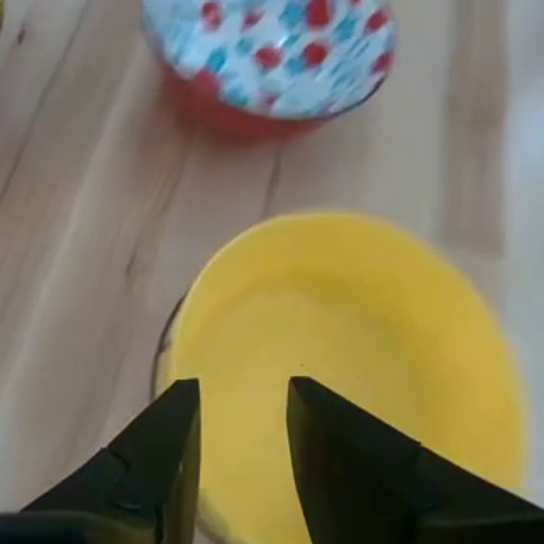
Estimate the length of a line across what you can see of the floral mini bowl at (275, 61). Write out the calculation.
Actual size ≈ 10.2 cm
Edges: (166, 70), (388, 70)
Size in pixels = 388 - 166 = 222 px
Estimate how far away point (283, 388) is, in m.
0.213
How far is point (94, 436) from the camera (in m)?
0.223
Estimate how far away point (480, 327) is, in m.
0.190
